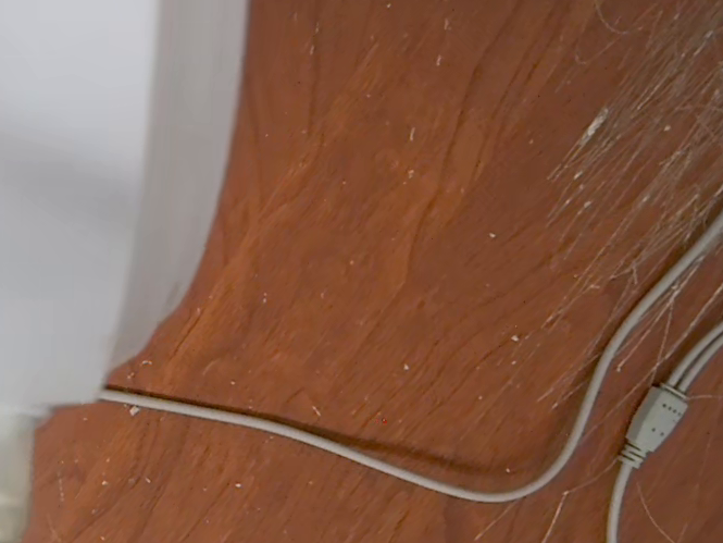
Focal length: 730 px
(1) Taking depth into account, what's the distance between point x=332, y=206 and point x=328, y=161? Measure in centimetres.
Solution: around 1.6 cm
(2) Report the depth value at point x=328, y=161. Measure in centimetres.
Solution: around 29.3 cm
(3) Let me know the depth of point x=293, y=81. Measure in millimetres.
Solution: around 281 mm
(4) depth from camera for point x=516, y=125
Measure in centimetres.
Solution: around 32.5 cm
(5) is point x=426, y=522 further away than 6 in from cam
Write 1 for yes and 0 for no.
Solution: 1
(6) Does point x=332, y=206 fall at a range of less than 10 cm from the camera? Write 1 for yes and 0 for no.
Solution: 0
